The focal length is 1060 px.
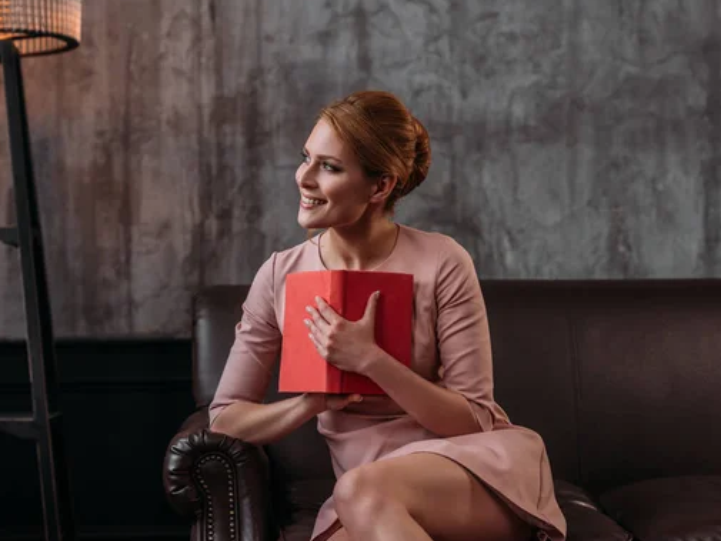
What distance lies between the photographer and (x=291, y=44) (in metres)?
3.11

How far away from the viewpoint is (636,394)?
8.89 feet

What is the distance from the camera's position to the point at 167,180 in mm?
3103

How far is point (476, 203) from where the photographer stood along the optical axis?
3.17 meters

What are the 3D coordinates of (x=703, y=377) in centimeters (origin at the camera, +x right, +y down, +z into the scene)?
(88, 28, 273)

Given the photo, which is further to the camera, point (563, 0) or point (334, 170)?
point (563, 0)

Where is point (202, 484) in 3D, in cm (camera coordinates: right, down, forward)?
(-32, 43, 211)

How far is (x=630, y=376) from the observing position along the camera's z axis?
8.94 feet

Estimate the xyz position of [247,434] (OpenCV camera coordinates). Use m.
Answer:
(-0.22, 0.32, 2.06)

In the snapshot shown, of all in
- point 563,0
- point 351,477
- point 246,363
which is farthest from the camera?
point 563,0

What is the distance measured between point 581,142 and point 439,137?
430mm

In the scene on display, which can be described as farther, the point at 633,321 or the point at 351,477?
the point at 633,321

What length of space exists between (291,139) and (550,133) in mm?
773

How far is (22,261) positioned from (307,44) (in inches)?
42.2

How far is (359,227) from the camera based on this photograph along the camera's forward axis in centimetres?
208

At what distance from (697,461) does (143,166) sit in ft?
5.69

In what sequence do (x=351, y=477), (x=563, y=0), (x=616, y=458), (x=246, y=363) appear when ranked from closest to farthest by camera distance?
(x=351, y=477) → (x=246, y=363) → (x=616, y=458) → (x=563, y=0)

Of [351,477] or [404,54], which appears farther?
[404,54]

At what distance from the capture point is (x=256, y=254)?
10.3 ft

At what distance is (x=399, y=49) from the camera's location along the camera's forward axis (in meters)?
3.14

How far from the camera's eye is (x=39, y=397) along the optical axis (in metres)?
2.58

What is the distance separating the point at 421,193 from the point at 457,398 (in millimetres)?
1330

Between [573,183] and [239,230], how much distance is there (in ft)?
3.31
